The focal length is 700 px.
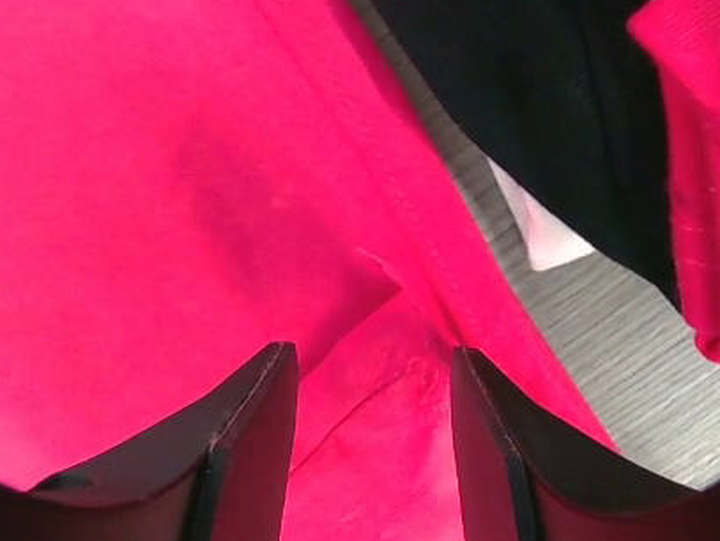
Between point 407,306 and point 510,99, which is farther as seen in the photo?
point 407,306

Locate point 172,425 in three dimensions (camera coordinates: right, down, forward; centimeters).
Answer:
(-2.7, 2.2, 9.8)

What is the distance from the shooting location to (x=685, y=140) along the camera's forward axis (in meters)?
0.10

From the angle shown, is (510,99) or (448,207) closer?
(510,99)

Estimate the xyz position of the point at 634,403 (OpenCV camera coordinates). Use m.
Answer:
(0.072, 0.035, 0.179)

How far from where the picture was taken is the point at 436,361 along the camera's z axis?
15.9 cm

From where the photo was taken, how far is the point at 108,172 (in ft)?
0.53

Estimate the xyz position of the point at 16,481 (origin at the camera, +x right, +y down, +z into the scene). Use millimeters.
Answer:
(-87, 54, 176)

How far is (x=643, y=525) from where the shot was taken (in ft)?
0.14

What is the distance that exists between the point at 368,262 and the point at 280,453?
5.5 cm

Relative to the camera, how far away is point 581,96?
12.2 centimetres

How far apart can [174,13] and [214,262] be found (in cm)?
5.7

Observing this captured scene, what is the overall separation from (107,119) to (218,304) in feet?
0.16

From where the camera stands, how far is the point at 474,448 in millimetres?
113

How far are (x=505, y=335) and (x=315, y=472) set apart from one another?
60mm

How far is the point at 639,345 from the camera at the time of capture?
6.93 inches

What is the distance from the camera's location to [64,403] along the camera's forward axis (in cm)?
17.2

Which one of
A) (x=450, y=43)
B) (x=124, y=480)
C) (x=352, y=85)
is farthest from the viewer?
(x=352, y=85)

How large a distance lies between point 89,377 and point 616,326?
13.3cm

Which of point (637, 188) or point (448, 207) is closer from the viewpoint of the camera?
point (637, 188)

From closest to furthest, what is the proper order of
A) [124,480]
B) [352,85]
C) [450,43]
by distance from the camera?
[124,480] → [450,43] → [352,85]

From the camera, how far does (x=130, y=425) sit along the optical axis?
0.17m

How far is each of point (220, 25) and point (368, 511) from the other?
123 millimetres
